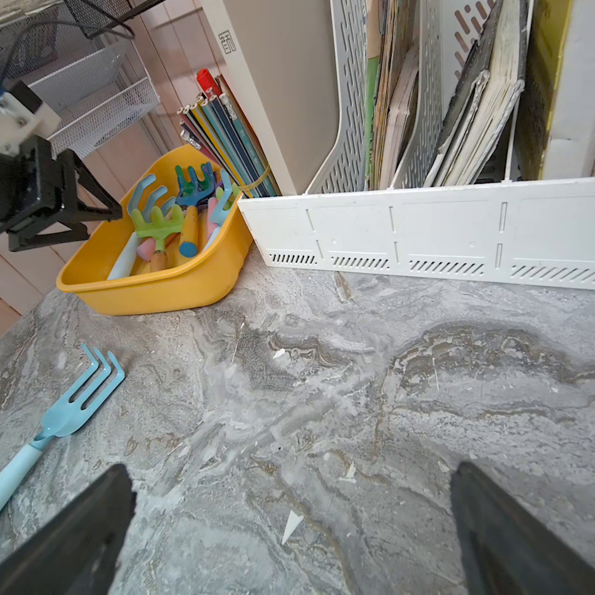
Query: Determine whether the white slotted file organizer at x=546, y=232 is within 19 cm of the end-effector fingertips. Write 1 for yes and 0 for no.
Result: 0
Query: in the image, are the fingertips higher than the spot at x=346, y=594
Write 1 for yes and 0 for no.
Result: 1
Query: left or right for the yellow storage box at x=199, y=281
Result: left
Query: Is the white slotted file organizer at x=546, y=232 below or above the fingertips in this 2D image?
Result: above
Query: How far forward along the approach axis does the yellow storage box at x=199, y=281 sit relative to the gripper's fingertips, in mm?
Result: 273 mm
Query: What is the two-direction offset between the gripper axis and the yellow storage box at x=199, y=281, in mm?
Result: left 108 mm and down 66 mm
